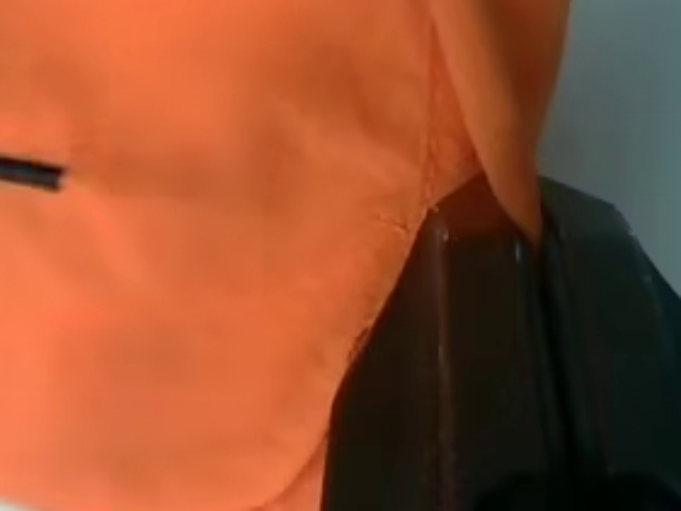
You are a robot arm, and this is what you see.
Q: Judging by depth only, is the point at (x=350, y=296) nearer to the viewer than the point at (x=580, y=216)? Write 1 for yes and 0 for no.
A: 0
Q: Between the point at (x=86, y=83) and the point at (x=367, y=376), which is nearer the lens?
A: point at (x=367, y=376)
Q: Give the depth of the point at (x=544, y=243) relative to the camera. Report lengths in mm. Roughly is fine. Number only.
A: 75
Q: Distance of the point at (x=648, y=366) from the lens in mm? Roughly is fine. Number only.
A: 64
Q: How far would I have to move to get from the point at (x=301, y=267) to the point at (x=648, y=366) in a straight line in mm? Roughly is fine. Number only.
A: 49
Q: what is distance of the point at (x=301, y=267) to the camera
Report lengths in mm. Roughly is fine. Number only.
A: 106
